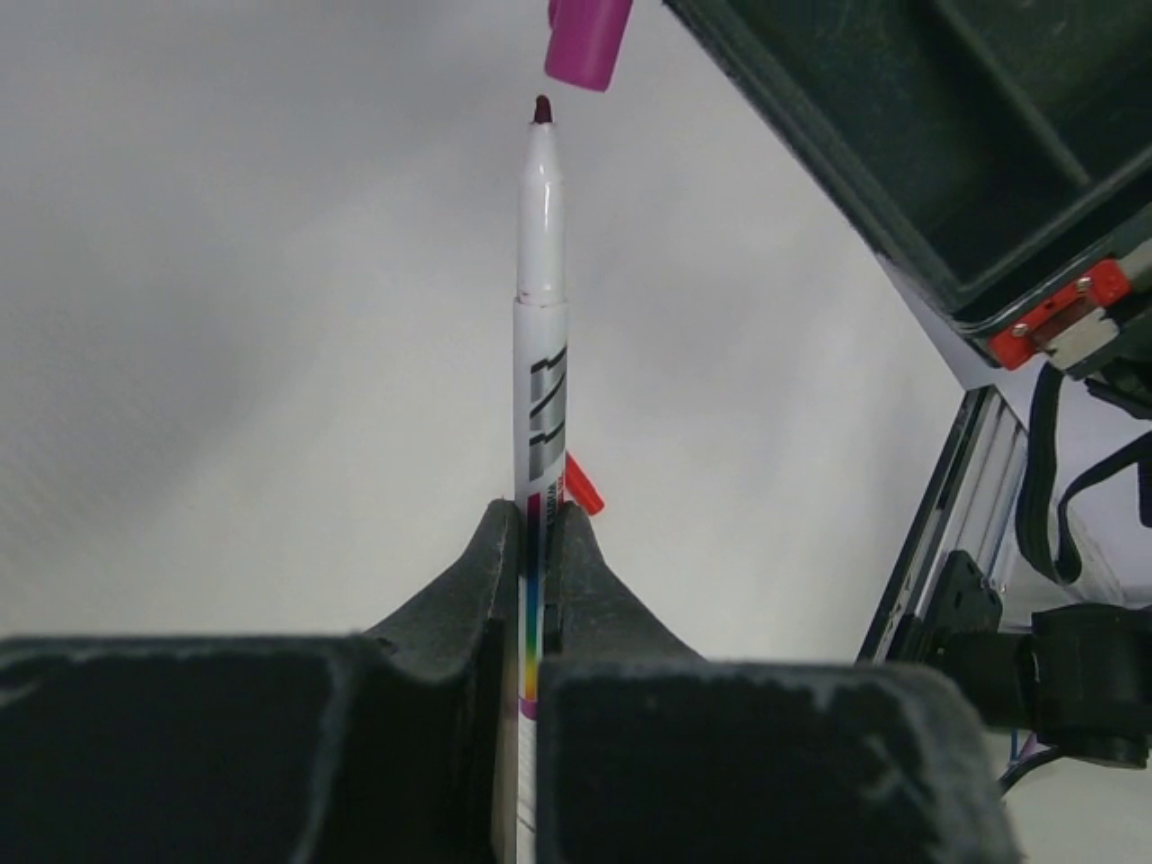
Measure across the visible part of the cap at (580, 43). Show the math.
Actual size ≈ 1.1 cm
Opposite edges: (549, 41), (620, 46)
Size in the image = √((620 − 549)² + (46 − 41)²) = 71 px
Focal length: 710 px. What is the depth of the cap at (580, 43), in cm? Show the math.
Depth = focal length × actual size / size in the image = 710 × 1.1 / 71 = 11.0 cm
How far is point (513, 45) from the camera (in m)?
0.42
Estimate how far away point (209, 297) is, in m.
0.29
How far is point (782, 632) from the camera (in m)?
0.43
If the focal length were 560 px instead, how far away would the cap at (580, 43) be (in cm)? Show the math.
Depth = focal length × actual size / size in the image = 560 × 1.1 / 71 = 8.7 cm
